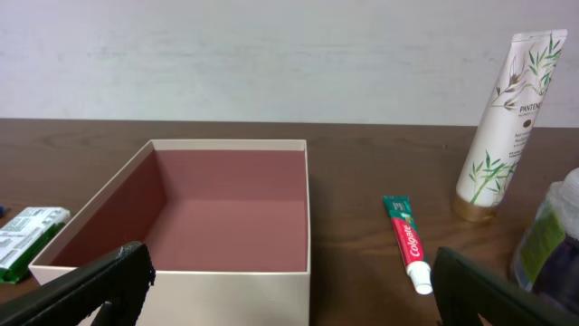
Query: For the dark pump bottle seen at (547,240) and the toothpaste tube seen at (406,244), whose distance to the camera is larger?
(1) the dark pump bottle (2) the toothpaste tube
Result: (2) the toothpaste tube
Query: What's the camera depth reading for the white lotion tube seen at (502,118)?
(1) 84 millimetres (2) 536 millimetres (3) 155 millimetres (4) 288 millimetres
Result: (4) 288 millimetres
Query: Work out how far the surface at (167,75) is from the camera's viewpoint.
(1) 336 millimetres (2) 582 millimetres
Result: (2) 582 millimetres
Query: Note to self: check how much farther the surface at (285,30) is from the camera than the surface at (92,295).
(1) 274 millimetres (2) 447 millimetres
Result: (2) 447 millimetres
Query: distance camera the surface at (173,275)
(1) 95 millimetres (2) 198 millimetres
Result: (2) 198 millimetres
Query: Where along the depth axis is the surface at (66,232), counting from the camera?
(1) 228 millimetres (2) 108 millimetres
Result: (1) 228 millimetres
Query: From where the camera sits, does the surface at (52,94) lie nearer than the surface at (58,271)?
(1) No (2) Yes
Result: (1) No
Query: Report the point-to-point distance between the surface at (167,75) and the surface at (66,232).
(1) 596 millimetres (2) 425 millimetres
Result: (2) 425 millimetres
